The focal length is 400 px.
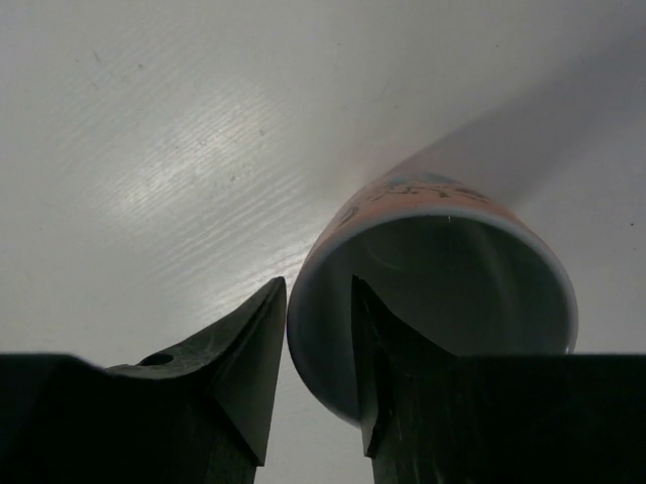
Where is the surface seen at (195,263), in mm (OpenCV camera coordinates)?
(-79, 14, 230)

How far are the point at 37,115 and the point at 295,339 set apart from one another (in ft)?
0.645

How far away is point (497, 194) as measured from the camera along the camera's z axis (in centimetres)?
19.6

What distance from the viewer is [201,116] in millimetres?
199

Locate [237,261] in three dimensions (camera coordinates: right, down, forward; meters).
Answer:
(-0.053, 0.012, 0.226)

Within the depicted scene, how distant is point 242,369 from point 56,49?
20.4cm

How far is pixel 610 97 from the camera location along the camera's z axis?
0.176 meters

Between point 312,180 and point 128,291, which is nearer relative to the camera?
point 312,180

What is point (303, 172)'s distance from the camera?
0.668 feet

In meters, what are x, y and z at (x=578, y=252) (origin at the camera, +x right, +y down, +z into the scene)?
(0.127, 0.007, 0.202)

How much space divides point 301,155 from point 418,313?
0.314ft

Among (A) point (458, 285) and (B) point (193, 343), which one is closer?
(B) point (193, 343)

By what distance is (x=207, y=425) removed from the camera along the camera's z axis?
0.063 meters

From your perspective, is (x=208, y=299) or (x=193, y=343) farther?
(x=208, y=299)

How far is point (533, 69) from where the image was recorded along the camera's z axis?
17.5cm

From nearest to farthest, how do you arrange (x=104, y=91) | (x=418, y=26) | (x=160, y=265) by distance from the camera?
(x=418, y=26), (x=104, y=91), (x=160, y=265)

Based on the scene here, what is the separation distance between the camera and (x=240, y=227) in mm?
218

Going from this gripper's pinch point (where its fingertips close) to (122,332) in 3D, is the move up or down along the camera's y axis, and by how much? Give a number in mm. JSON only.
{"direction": "down", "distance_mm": 41}

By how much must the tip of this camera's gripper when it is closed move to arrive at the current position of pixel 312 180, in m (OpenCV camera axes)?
(-0.004, -0.049, 0.055)

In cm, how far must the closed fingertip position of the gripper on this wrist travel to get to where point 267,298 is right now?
3.2

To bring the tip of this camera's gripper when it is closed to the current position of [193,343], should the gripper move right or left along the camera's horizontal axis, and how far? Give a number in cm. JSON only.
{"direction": "left", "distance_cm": 2.5}

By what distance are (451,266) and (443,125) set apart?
0.223 feet

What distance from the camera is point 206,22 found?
0.183 meters

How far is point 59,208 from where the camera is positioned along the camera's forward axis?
0.227m

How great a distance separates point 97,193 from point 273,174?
0.336 ft

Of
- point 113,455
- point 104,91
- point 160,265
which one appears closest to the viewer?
point 113,455

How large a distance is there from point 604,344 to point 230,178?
0.225m
